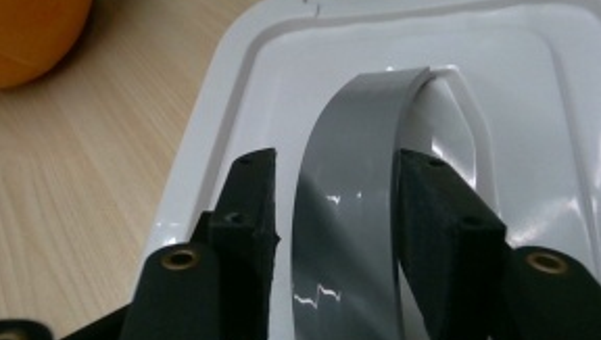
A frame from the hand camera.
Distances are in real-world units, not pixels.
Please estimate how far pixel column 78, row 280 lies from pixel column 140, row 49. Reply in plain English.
About 4.8 inches, straight-line.

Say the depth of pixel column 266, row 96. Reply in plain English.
Around 7.5 inches.

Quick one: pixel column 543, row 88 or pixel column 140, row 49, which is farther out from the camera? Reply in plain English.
Pixel column 140, row 49 is deeper.

